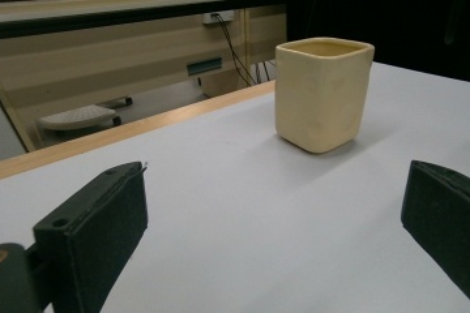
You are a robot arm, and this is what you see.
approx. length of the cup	139 mm
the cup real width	97 mm
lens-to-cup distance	272 mm
